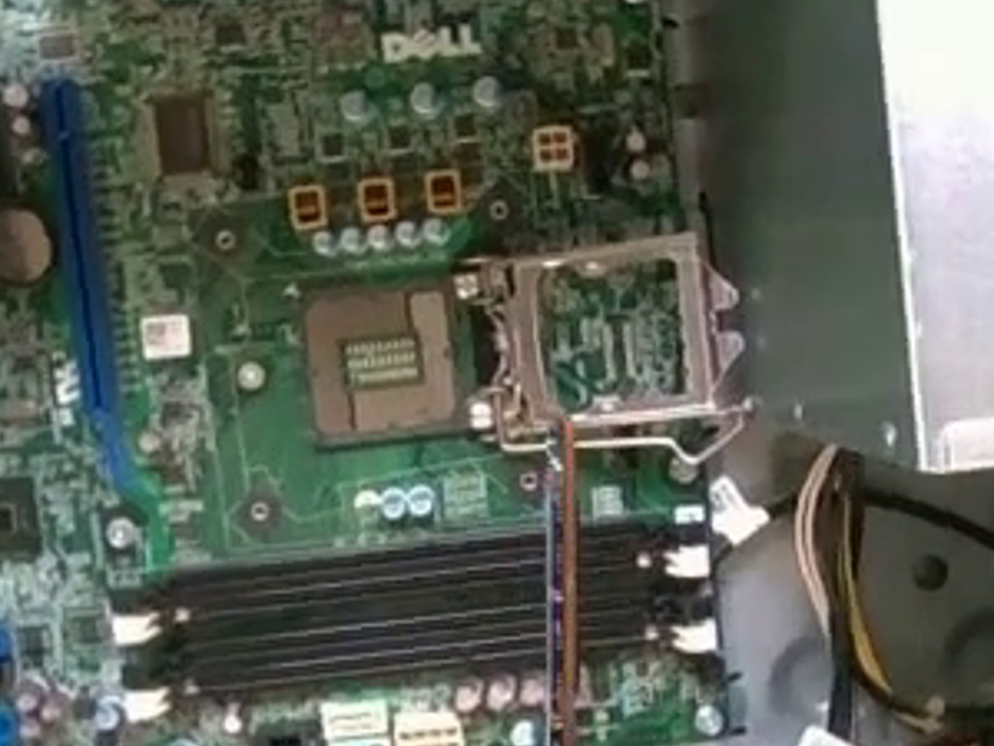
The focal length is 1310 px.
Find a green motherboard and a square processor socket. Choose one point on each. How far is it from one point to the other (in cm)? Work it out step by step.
Green motherboard: at (170, 339), depth ≈ 36.0 cm
Square processor socket: at (382, 369), depth ≈ 36.2 cm
Offset across the image ≈ 5.9 cm
Depth offset = 36.2 - 36.0 = 0.2 cm
Total distance = √(offset across the image² + depth offset²) = √(5.9² + 0.2²) = 5.9 cm
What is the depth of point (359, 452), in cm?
36.5
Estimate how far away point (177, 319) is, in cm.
36.0
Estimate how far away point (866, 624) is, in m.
0.379
